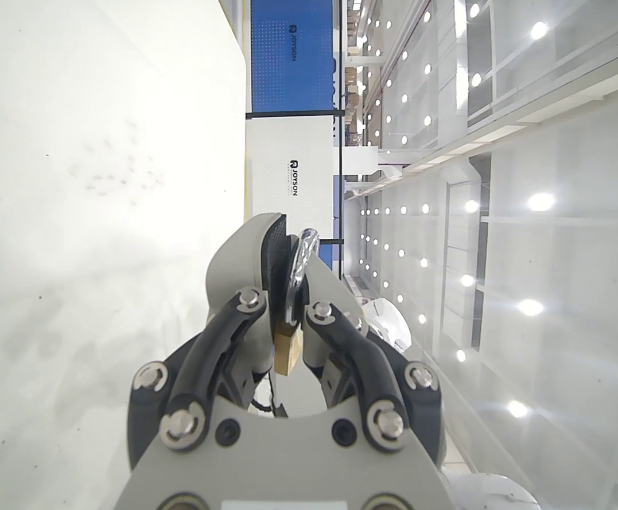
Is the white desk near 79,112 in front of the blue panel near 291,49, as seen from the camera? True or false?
True
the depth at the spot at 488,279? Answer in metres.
7.9 m
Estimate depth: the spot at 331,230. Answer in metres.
3.1 m
